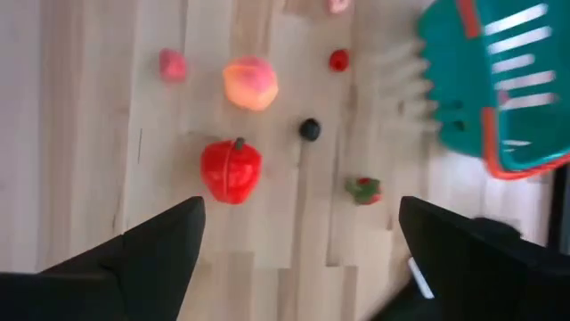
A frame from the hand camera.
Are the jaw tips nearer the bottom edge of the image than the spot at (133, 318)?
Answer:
no
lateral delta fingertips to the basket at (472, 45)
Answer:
right: 6.8in
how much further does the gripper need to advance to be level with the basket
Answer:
about 8.0in
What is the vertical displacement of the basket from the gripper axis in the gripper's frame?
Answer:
up: 2.4in
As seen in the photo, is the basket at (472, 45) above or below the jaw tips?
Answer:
above
